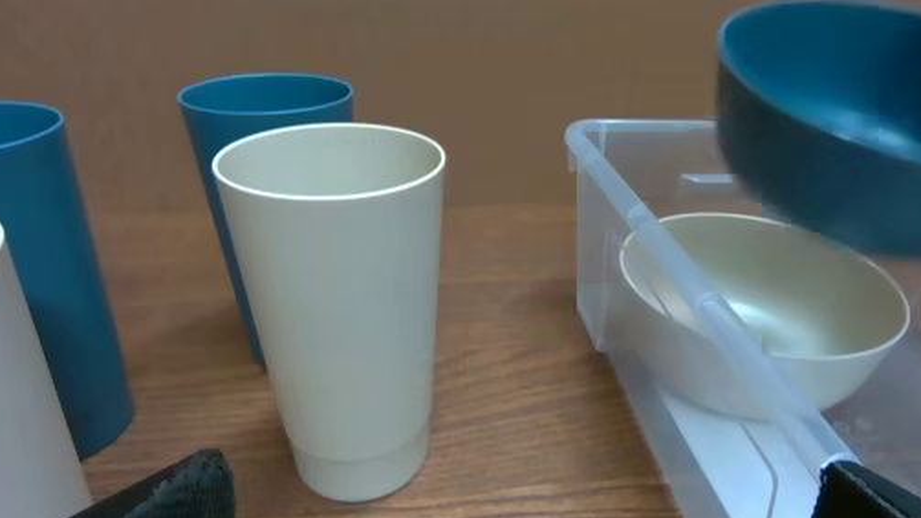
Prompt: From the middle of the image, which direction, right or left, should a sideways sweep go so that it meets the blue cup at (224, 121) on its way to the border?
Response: Left.

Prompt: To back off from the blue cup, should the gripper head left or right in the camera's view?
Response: Right.

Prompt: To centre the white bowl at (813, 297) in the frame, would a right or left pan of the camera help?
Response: Right.

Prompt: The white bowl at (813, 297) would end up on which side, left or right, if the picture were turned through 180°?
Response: Left.

